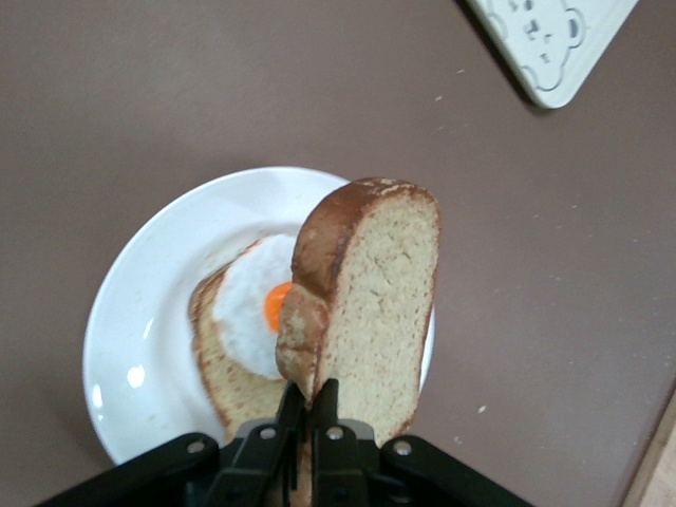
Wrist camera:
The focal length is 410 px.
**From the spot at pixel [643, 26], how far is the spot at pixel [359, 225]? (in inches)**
19.8

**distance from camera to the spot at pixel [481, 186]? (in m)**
0.361

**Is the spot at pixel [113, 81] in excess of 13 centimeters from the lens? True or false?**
True.

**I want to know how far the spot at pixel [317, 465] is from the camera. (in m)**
0.103

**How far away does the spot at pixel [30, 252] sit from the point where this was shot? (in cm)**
22.4

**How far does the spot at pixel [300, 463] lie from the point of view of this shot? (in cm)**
13.6

